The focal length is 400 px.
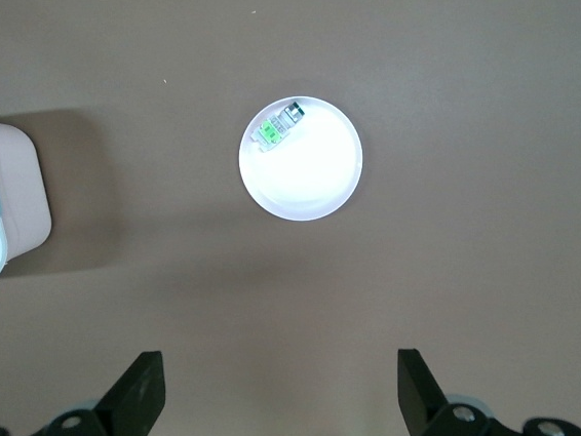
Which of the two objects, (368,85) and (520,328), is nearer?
(368,85)

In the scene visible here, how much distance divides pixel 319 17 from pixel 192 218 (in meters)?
0.359

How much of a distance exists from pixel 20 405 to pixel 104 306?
25.6 centimetres

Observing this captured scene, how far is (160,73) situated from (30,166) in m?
0.240

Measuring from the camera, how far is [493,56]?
1.838 ft

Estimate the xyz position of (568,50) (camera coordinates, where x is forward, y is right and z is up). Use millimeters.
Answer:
(551, 402, 243)

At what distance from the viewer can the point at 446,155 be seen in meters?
0.591

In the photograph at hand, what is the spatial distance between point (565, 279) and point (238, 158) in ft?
1.809

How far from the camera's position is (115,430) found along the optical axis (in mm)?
117

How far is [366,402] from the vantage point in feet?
2.218

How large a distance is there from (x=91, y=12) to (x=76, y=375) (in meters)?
0.599

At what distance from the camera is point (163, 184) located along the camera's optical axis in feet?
2.079

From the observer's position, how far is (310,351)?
66.6cm

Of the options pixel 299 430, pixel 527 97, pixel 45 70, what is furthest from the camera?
pixel 299 430

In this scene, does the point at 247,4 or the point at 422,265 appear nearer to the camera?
the point at 247,4

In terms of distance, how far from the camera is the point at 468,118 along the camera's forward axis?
0.579 metres

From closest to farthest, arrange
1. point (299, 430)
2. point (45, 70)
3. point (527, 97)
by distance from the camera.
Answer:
point (527, 97), point (45, 70), point (299, 430)

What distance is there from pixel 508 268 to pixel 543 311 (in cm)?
9.6

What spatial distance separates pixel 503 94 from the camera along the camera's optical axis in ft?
1.866

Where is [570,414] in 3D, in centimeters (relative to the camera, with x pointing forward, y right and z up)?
(65.2, 47.4, -33.4)

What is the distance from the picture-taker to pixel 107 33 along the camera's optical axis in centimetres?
59.8

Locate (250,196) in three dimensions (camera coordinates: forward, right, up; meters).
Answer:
(0.626, -0.061, 0.034)
